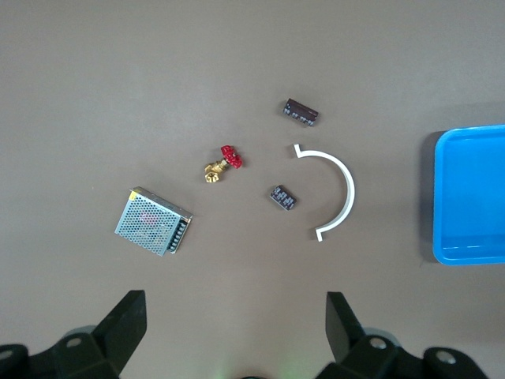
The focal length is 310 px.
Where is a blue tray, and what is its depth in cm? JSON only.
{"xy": [469, 212], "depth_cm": 60.2}
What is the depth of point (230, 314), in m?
0.680
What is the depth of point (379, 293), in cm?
64.9
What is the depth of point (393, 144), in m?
0.589
